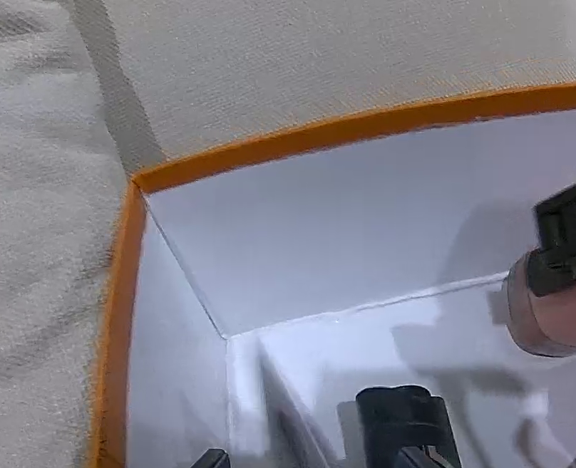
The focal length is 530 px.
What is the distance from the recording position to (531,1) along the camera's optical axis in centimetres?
32.5

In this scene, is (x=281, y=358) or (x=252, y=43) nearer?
(x=281, y=358)

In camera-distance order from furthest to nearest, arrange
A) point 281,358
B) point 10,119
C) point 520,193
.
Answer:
point 281,358
point 520,193
point 10,119

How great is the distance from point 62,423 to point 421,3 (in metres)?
0.318

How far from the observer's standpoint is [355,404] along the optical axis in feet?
0.813

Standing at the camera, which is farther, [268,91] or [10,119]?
[268,91]

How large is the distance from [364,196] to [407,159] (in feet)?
0.089

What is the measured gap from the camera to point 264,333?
0.974ft

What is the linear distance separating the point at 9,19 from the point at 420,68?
0.249m

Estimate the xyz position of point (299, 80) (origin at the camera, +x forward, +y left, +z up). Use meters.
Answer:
(0.331, -0.007, 0.099)

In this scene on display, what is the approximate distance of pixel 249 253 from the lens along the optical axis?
0.874 feet

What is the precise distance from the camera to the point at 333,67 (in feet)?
1.083

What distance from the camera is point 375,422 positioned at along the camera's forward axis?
222 millimetres

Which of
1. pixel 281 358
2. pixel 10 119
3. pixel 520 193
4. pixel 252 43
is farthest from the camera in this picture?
pixel 252 43

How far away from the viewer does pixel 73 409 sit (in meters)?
0.191

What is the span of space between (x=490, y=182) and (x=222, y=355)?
0.170 meters

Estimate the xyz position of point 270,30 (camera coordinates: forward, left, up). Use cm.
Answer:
(31.9, 1.2, 13.0)

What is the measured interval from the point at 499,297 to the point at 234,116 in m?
0.195

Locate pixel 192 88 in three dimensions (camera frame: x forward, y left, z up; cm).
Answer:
(32.6, 6.1, 9.4)

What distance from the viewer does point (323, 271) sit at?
0.909 ft

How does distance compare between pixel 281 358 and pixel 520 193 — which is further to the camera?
pixel 281 358

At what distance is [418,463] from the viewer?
0.374 feet

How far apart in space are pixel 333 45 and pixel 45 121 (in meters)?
0.186
